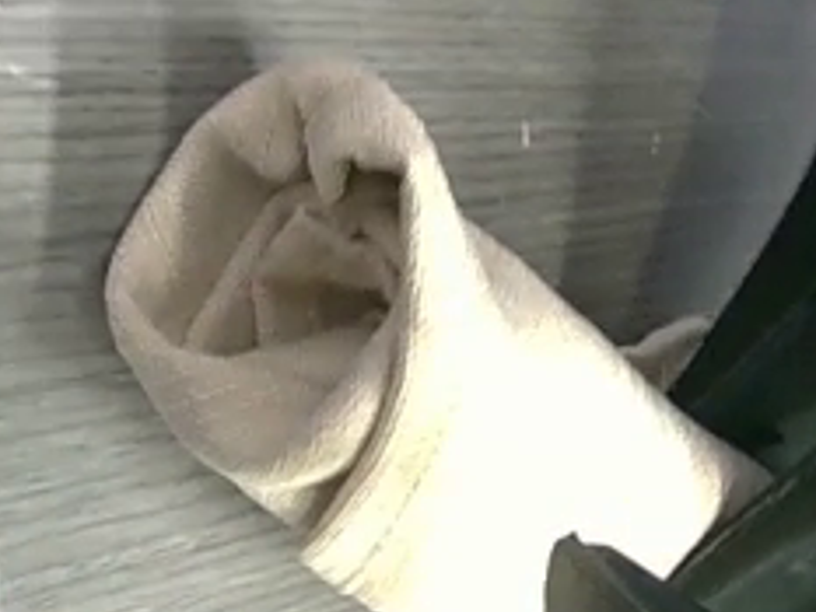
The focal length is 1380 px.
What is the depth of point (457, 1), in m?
0.200
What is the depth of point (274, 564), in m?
0.213
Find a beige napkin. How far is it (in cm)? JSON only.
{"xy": [330, 333], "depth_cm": 17.7}
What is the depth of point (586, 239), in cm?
23.8
